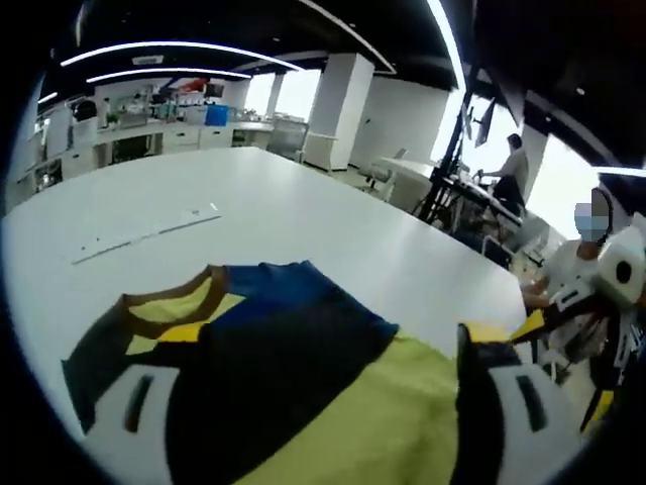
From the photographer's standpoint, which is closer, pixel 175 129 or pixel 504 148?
pixel 175 129

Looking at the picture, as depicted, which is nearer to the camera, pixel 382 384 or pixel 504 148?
pixel 382 384

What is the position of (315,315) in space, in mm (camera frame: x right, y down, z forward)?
(-17, 78, 205)

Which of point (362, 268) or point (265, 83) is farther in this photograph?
point (265, 83)

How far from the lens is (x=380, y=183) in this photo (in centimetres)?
320.9

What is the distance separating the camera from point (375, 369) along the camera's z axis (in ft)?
0.56

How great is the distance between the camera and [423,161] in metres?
4.19

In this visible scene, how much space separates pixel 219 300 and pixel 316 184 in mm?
479

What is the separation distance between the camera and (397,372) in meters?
0.17

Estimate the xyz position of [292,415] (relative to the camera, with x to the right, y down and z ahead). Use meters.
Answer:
(-0.030, 0.132, 0.116)

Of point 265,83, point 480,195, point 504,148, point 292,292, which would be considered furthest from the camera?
point 265,83

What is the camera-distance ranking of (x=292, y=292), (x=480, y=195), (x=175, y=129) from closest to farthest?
(x=292, y=292) < (x=480, y=195) < (x=175, y=129)

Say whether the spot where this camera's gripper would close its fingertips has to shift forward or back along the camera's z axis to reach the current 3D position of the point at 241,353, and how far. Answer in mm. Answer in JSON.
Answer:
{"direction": "forward", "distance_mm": 25}

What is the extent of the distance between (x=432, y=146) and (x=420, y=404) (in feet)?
16.09

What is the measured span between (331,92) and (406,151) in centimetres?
216.3

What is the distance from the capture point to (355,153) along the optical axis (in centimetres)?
498.0

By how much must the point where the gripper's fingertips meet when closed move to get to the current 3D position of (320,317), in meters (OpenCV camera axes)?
(-0.009, 0.030, 0.080)

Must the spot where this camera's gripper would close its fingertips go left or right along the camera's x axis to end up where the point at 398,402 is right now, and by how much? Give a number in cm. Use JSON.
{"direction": "right", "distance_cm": 6.1}

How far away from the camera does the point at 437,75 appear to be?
317.5cm

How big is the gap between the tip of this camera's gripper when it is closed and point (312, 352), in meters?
0.07

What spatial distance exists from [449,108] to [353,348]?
16.749 feet

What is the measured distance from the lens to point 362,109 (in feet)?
13.38

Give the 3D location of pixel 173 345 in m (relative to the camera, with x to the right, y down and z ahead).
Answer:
(-0.074, 0.049, 0.069)

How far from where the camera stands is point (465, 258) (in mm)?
437

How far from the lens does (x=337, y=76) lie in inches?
135.03

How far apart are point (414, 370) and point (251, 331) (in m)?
0.16

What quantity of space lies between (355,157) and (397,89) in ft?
6.72
